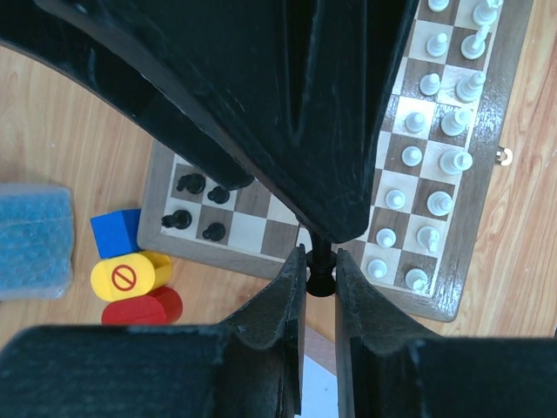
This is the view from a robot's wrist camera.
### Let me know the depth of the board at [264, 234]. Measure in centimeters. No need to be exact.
Around 32 cm

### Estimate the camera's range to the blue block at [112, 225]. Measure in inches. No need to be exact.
Around 13 in

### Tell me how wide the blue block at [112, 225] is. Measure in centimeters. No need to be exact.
Around 4 cm

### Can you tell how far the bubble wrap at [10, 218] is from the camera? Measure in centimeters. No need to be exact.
Around 31 cm

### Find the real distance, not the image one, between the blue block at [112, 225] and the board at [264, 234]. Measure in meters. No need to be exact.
Around 0.14 m

